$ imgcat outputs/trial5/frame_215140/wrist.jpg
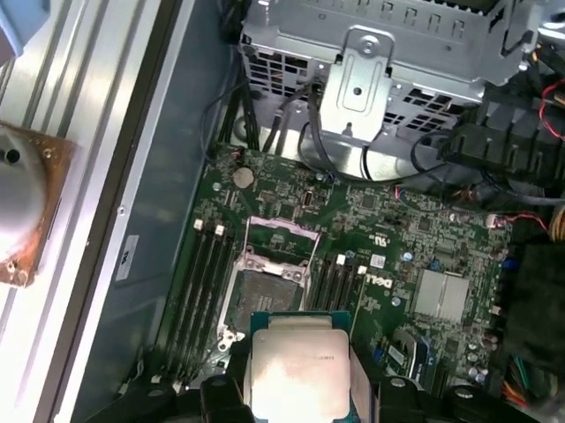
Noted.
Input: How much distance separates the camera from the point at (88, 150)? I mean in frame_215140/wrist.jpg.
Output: 14.6 inches
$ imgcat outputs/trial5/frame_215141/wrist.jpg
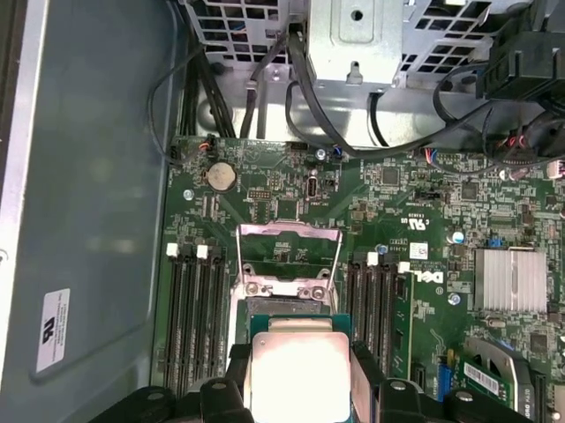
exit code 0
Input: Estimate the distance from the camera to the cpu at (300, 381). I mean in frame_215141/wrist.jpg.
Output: 5.6 inches
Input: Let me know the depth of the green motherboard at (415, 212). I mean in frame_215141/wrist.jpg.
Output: 10.0 inches
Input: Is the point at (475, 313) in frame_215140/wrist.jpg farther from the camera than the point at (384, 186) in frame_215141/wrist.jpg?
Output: Yes
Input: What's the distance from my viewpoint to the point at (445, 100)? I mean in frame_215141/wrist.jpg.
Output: 10.9 inches
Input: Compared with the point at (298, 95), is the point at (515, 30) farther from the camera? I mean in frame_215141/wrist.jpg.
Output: No
